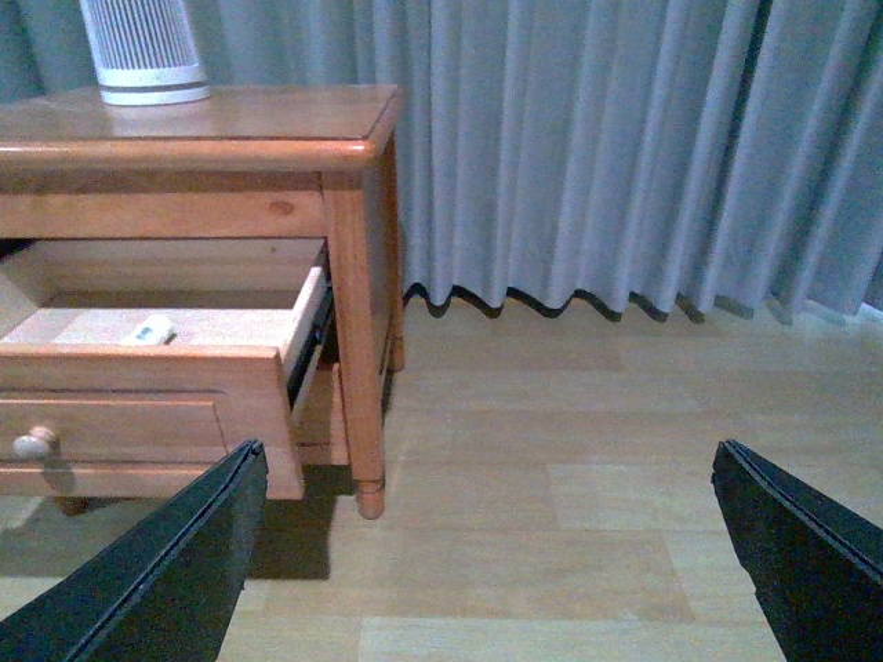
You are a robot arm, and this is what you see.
[request] Do you know how far the fingertips are from the knob @ (35, 444)? [millimetres] Digits only.
[reply] 424
[request] How much left-right adjustment before the fingers are lined up with the drawer @ (50, 386)? [millimetres] Digits only. Positive means right.
[reply] -284
[request] At what distance from the camera does the drawer @ (50, 386) appear? [millimetres] Digits only.
[reply] 382
